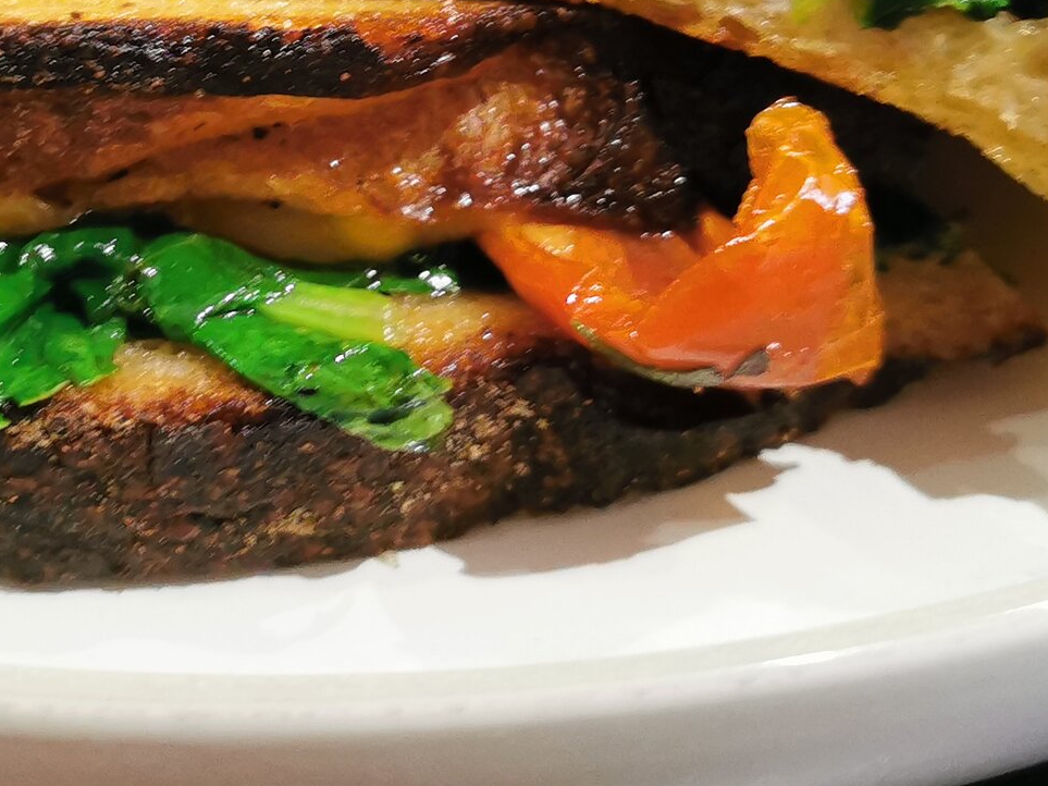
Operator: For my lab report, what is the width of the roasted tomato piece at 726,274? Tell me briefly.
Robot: About 2.2 cm.
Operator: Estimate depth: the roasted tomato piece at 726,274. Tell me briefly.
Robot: Close to 16.6 cm.
